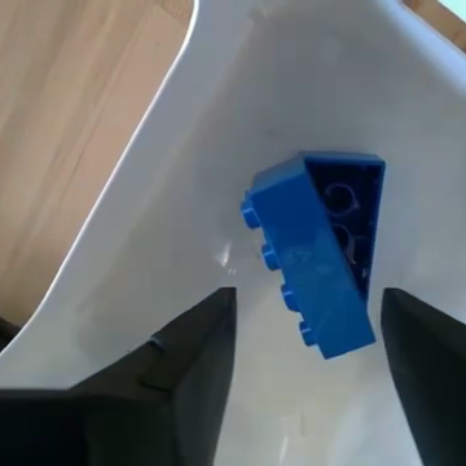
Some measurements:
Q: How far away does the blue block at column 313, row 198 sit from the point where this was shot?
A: Looking through the camera, the blue block is about 5.0 inches away.
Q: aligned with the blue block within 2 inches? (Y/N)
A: Y
